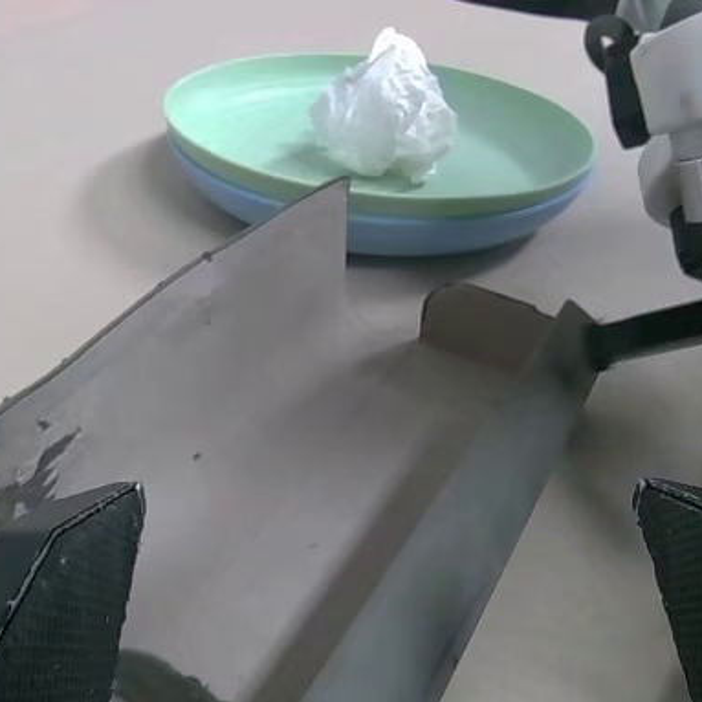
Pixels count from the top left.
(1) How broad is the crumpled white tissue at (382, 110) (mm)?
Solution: 53 mm
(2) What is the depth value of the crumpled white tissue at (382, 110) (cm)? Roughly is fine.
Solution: 30 cm
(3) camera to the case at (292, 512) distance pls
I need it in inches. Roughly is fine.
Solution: 7 in
